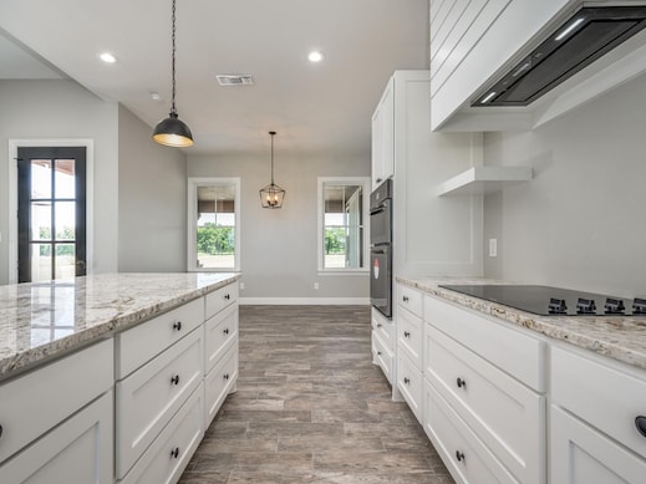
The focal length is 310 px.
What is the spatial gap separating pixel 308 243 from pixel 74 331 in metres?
5.20

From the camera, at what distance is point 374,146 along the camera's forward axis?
2.91 meters

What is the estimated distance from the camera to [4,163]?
3497mm

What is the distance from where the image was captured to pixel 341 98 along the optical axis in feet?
12.1

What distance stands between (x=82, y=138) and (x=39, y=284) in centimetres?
290

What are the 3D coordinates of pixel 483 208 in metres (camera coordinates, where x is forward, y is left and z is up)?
(2.29, -1.13, 0.23)

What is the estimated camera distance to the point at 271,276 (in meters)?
5.83

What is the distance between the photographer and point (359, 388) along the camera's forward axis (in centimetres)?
236

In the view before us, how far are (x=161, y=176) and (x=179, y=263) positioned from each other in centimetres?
162

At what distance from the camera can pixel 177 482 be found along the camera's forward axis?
134 centimetres

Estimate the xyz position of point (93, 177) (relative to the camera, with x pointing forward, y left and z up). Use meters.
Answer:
(3.59, 2.72, 0.76)

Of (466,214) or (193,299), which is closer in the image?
(193,299)

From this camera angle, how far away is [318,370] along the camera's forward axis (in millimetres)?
2692

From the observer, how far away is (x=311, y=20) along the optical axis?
2.42 m

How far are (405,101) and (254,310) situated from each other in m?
4.10

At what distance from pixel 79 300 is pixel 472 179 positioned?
6.33 ft

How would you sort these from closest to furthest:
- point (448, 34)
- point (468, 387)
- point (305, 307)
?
point (468, 387), point (448, 34), point (305, 307)

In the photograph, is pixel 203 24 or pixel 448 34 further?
pixel 203 24

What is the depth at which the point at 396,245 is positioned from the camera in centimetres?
226

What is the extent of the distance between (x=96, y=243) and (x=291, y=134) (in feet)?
9.95

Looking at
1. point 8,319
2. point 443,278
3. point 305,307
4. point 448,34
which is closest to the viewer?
point 8,319

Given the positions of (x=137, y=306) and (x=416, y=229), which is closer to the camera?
(x=137, y=306)

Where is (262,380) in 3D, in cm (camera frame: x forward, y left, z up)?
(247, 49, -111)
